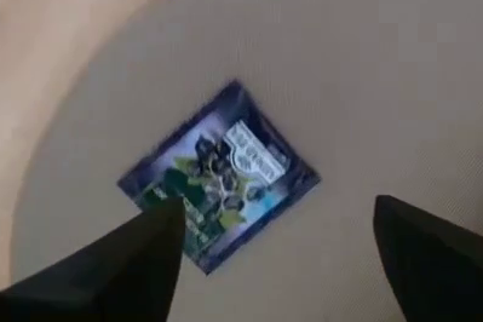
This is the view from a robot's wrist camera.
Please say distance from gripper finger tip until the dark blue tea packet seen at (x=225, y=164). No need to be exact. about 3 inches
